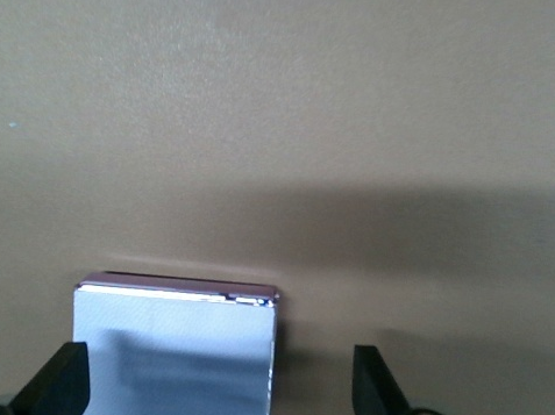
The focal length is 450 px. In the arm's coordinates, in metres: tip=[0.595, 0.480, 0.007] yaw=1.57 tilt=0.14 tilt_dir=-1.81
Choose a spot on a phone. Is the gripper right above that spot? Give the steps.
Phone: pixel (177, 371)
Spot straight below the gripper: (225, 356)
Gap right in the image ≈ -0.016 m
Gap up in the image ≈ -0.004 m
Image right, in the arm's axes = (cos(yaw), sin(yaw)) = (cos(1.57), sin(1.57)) = (0.001, 1.000)
Image up, in the arm's axes = (-sin(yaw), cos(yaw)) = (-1.000, 0.001)
Move = gap right * image right + gap up * image up = -0.016 * (0.001, 1.000) + (-0.004) * (-1.000, 0.001) = (0.004, -0.016) m
Goal = tip + move = (0.595, 0.480) + (0.004, -0.016) = (0.599, 0.464) m
Distance to move = sqrt(0.004^2 + (-0.016)^2) = 0.016 m
Lined up (within 0.02 m)? 0.016 < 0.02, so yes
